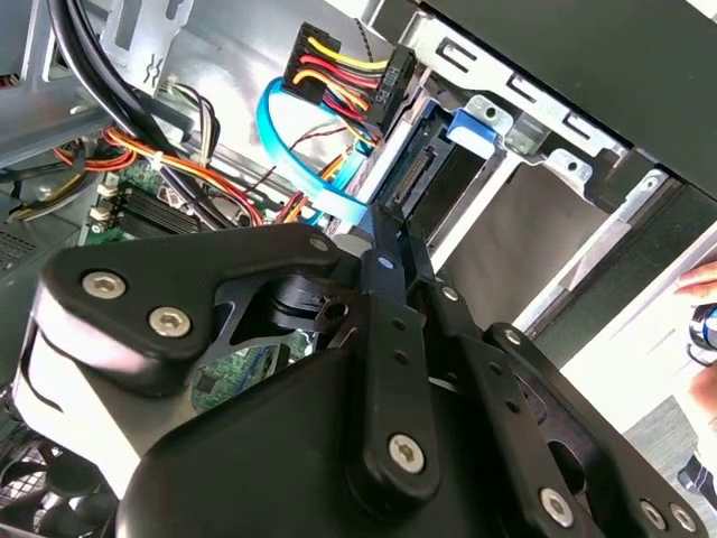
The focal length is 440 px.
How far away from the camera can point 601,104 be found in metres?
0.131

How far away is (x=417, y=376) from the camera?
82 millimetres

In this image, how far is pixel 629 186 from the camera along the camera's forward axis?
0.481 feet

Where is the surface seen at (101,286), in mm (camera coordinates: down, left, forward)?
(3, 42, 72)

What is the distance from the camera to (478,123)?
14.9 centimetres

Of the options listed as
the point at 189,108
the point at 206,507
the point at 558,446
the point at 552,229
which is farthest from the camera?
the point at 189,108

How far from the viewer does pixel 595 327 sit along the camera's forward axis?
6.61 inches

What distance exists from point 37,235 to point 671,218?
0.374 metres

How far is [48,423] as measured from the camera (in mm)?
79

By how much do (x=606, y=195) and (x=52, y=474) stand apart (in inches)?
15.16

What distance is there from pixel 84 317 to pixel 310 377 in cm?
3.8

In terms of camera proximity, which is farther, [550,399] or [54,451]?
[54,451]

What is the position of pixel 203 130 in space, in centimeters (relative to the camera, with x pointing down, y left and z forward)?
(-7.7, 8.7, 24.9)

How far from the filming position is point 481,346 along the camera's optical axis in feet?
0.331

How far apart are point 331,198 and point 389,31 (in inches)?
2.34

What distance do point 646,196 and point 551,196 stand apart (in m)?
0.085

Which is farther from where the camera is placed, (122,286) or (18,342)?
(18,342)

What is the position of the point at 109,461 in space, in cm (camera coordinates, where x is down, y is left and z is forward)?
(2.9, 3.7, 6.6)

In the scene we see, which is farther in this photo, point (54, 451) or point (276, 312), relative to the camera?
point (54, 451)

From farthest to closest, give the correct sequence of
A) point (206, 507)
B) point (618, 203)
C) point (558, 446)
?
point (618, 203) > point (558, 446) > point (206, 507)

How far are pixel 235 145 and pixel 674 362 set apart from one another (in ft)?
1.356

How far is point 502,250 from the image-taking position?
10.43 inches

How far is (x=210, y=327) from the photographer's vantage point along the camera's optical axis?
75mm
